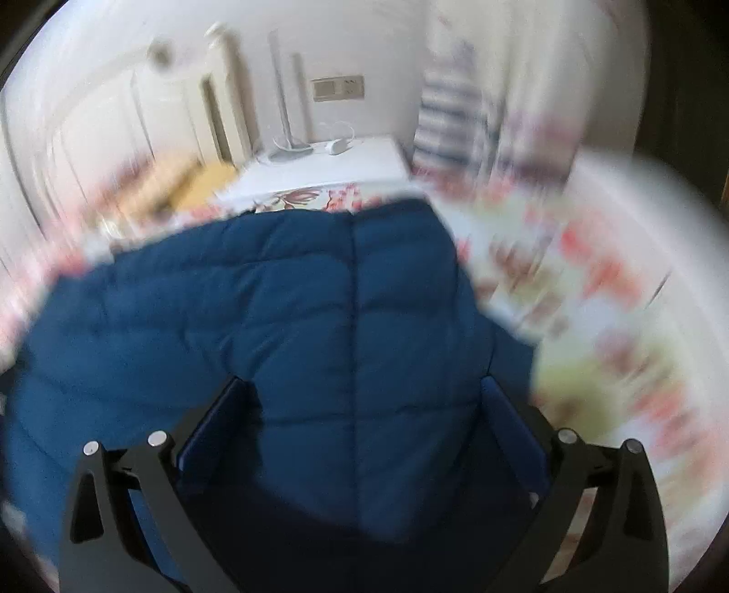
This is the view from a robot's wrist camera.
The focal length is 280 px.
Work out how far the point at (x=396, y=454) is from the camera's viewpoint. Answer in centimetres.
9.2 cm.
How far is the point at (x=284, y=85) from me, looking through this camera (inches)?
About 28.7 in.
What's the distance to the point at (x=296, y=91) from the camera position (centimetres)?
About 74.8 cm.
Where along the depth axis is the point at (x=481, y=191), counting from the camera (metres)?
Estimated at 0.295 m.
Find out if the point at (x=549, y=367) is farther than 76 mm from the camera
Yes
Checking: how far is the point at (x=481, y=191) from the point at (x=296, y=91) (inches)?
That's roughly 32.5 in.
